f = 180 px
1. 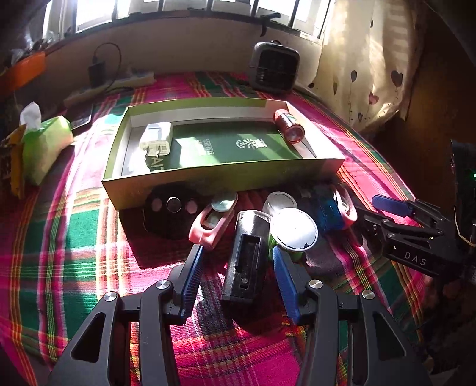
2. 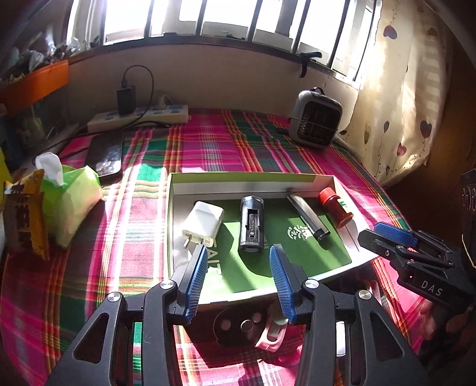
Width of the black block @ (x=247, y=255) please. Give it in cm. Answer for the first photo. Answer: 2.3 centimetres
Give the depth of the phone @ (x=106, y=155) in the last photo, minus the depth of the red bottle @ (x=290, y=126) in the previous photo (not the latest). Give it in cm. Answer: 3.3 centimetres
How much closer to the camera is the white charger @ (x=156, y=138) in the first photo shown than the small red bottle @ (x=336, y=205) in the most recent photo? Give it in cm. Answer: 5.6 centimetres
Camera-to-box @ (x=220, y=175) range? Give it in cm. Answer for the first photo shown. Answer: 14.1 centimetres
